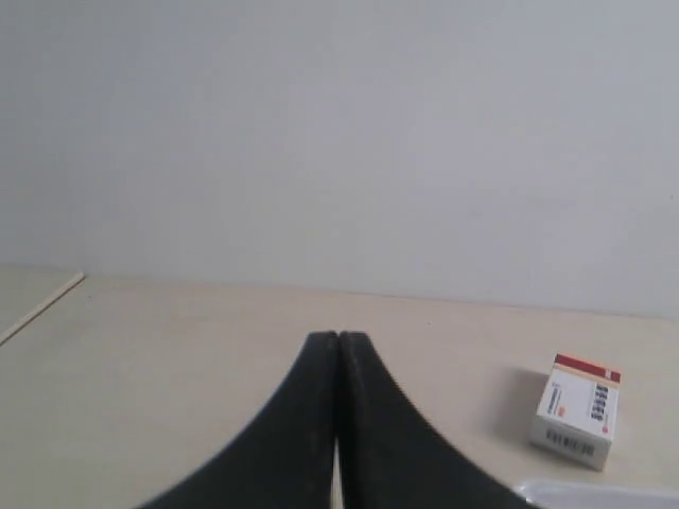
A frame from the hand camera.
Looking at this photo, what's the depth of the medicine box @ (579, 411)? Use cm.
Maybe 45.2 cm.
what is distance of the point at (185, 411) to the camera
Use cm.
Around 46.2 cm.
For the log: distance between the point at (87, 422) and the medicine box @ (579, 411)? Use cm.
Just about 41.7 cm.
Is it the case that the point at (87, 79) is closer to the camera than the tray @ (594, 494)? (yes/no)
No
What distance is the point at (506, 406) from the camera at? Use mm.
Approximately 502 mm.
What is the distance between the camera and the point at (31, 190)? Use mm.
Roughly 668 mm from the viewpoint.
